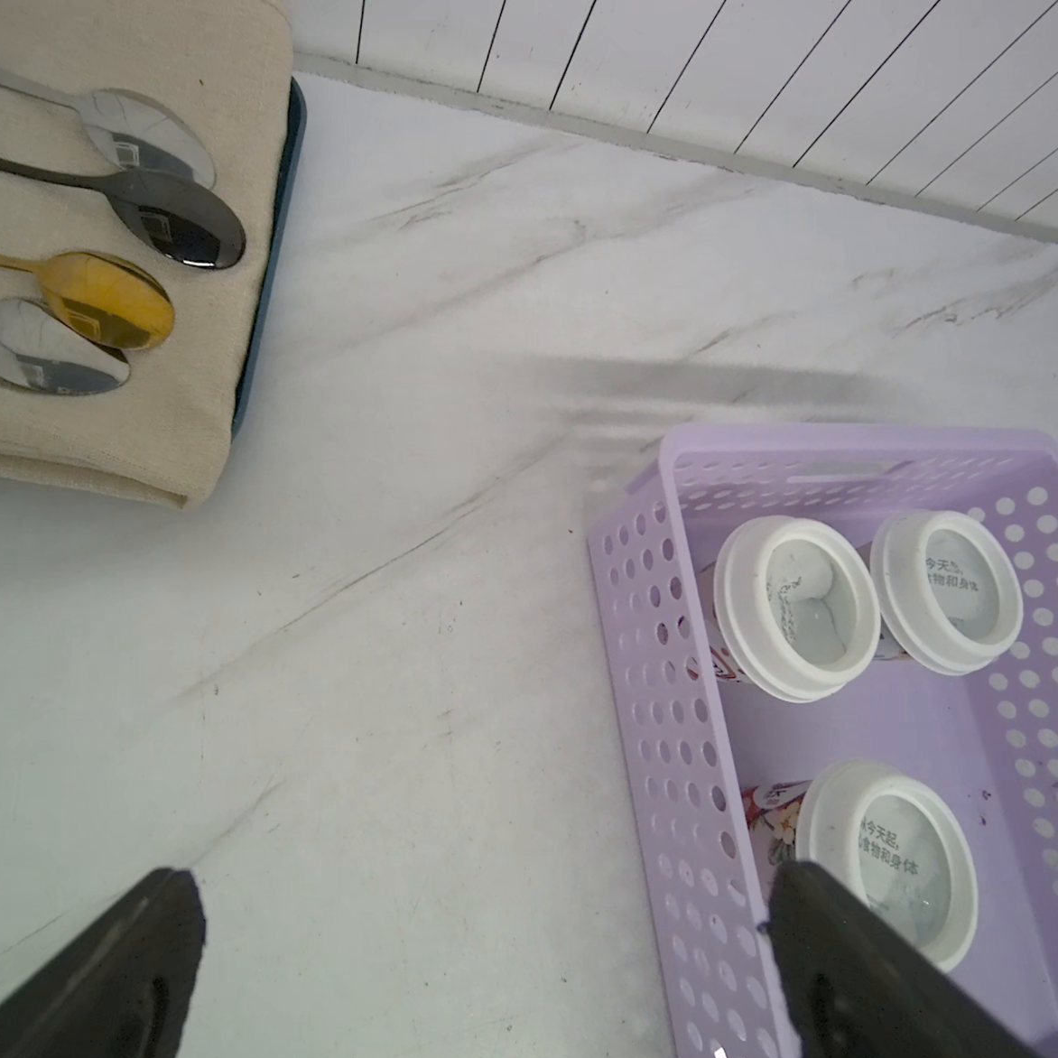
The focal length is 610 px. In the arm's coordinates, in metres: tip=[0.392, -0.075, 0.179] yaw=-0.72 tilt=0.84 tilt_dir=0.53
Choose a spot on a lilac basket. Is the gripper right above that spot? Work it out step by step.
Lilac basket: pixel (1035, 742)
Where the gripper would land: (329, 807)
Gap right in the image ≈ 0.376 m
Gap up in the image ≈ 0.022 m
Image right, in the arm's axes = (cos(yaw), sin(yaw)) = (cos(-0.72), sin(-0.72)) = (0.752, -0.659)
Image up, in the arm's axes = (-sin(yaw), cos(yaw)) = (0.659, 0.752)
Move = gap right * image right + gap up * image up = 0.376 * (0.752, -0.659) + 0.022 * (0.659, 0.752) = (0.297, -0.231) m
Target = tip + move = (0.392, -0.075) + (0.297, -0.231) = (0.689, -0.306) m
Distance to move = sqrt(0.297^2 + (-0.231)^2) = 0.376 m
Lined up (within 0.02 m)? 0.376 >= 0.02, so no
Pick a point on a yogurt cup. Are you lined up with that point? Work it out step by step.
Yogurt cup: pixel (861, 821)
Where the gripper would land: (329, 807)
Gap right in the image ≈ 0.178 m
Gap up in the image ≈ -0.005 m
Image right, in the arm's axes = (cos(yaw), sin(yaw)) = (cos(-0.72), sin(-0.72)) = (0.752, -0.659)
Image up, in the arm's axes = (-sin(yaw), cos(yaw)) = (0.659, 0.752)
Move = gap right * image right + gap up * image up = 0.178 * (0.752, -0.659) + (-0.005) * (0.659, 0.752) = (0.131, -0.121) m
Target = tip + move = (0.392, -0.075) + (0.131, -0.121) = (0.523, -0.196) m
Distance to move = sqrt(0.131^2 + (-0.121)^2) = 0.178 m
Lined up (within 0.02 m)? 0.178 >= 0.02, so no
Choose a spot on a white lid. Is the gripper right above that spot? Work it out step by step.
White lid: pixel (945, 577)
Where the gripper would land: (329, 807)
Gap right in the image ≈ 0.264 m
Gap up in the image ≈ 0.089 m
Image right, in the arm's axes = (cos(yaw), sin(yaw)) = (cos(-0.72), sin(-0.72)) = (0.752, -0.659)
Image up, in the arm's axes = (-sin(yaw), cos(yaw)) = (0.659, 0.752)
Move = gap right * image right + gap up * image up = 0.264 * (0.752, -0.659) + 0.089 * (0.659, 0.752) = (0.257, -0.107) m
Target = tip + move = (0.392, -0.075) + (0.257, -0.107) = (0.649, -0.182) m
Distance to move = sqrt(0.257^2 + (-0.107)^2) = 0.278 m
Lined up (within 0.02 m)? 0.278 >= 0.02, so no
